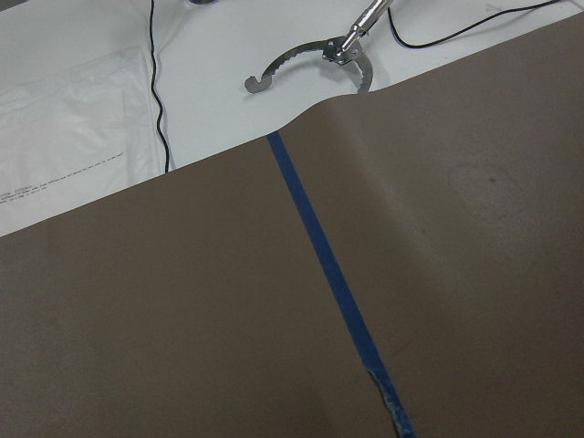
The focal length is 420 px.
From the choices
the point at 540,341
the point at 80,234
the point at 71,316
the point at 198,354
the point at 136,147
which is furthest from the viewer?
the point at 136,147

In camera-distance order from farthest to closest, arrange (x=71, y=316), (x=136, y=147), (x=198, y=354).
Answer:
1. (x=136, y=147)
2. (x=71, y=316)
3. (x=198, y=354)

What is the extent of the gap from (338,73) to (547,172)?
0.312 metres

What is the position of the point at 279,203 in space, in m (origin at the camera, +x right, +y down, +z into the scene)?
(-0.009, -0.013, 0.304)

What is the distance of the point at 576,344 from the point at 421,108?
0.192 metres

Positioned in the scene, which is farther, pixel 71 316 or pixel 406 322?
pixel 71 316

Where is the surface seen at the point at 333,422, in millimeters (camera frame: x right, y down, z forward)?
(21, 104, 221)

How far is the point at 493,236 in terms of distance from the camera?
259 millimetres

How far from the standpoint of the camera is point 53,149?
55.1cm

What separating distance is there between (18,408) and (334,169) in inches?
10.09

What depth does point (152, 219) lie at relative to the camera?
12.56 inches

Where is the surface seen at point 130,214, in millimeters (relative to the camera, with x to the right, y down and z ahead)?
(-125, -5, 326)

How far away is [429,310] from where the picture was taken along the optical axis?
0.794ft

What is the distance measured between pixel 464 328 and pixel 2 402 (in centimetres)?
28.4

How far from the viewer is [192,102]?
1.802 feet

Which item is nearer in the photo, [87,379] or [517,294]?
[517,294]

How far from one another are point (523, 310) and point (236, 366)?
163mm

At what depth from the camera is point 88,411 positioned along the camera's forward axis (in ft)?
0.820

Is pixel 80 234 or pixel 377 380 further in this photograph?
pixel 80 234

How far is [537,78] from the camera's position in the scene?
0.320 m

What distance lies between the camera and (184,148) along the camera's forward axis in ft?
1.668

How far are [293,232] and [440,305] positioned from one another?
104mm

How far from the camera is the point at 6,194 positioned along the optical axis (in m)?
0.521
